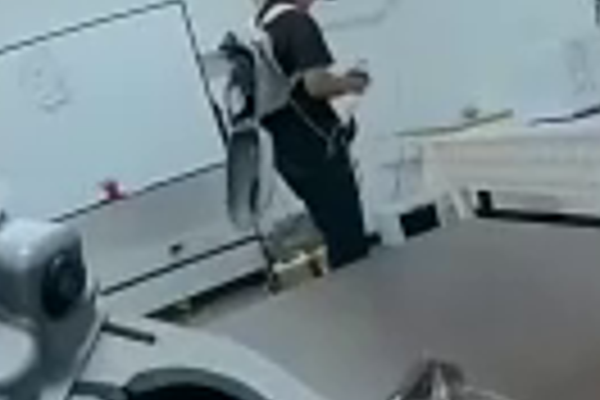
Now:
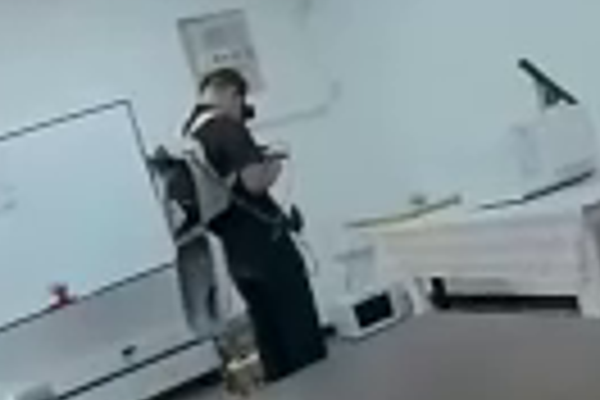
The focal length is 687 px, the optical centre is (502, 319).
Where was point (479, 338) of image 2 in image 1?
[520, 246]
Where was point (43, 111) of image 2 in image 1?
[96, 9]
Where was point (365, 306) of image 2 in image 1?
[411, 217]
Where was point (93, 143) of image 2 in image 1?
[145, 41]
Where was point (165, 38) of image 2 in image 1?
out of view
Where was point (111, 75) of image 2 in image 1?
out of view
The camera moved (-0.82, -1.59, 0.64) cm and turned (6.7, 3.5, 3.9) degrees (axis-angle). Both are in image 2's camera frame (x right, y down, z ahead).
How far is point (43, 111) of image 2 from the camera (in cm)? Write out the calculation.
In image 1: (96, 9)
Lens distortion: too large to triangulate
Depth ≈ 341.2 cm
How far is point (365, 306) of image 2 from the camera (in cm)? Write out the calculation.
In image 1: (411, 217)
Lens distortion: small
Without the rotation = (411, 217) rotated by (-6.7, -3.5, -3.9) degrees = (365, 305)
Shift in y = 305 - 306 = -1 px, too small to triangulate
Depth ≈ 441.2 cm
